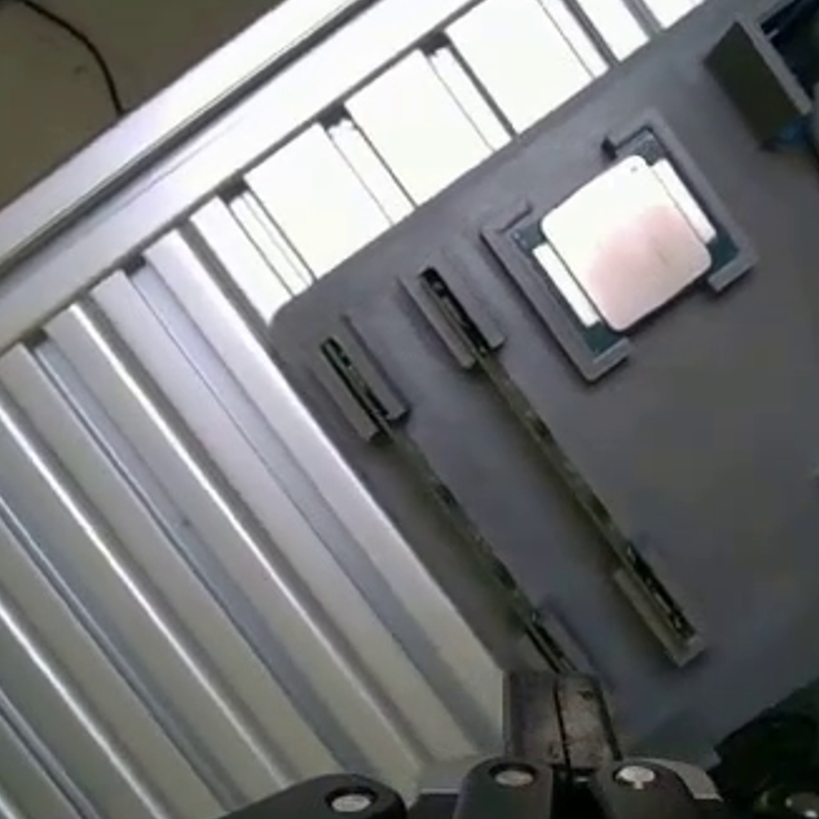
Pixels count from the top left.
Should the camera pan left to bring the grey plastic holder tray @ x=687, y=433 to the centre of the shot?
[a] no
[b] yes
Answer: a
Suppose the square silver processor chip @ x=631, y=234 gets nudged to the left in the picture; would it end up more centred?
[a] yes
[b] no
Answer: a
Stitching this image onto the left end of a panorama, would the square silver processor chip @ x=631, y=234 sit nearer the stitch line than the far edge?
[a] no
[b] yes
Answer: b
